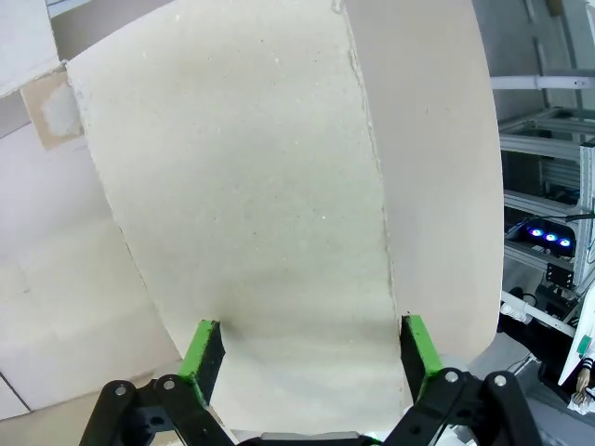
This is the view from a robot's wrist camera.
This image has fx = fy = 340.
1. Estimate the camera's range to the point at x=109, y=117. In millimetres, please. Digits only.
118
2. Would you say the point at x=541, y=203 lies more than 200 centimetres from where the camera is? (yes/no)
no
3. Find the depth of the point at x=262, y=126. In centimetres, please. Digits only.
11.5
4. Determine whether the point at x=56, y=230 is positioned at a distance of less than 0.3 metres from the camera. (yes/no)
yes
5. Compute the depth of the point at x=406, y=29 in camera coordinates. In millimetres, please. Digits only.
288
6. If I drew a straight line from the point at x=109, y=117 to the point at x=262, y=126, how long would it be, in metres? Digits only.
0.066
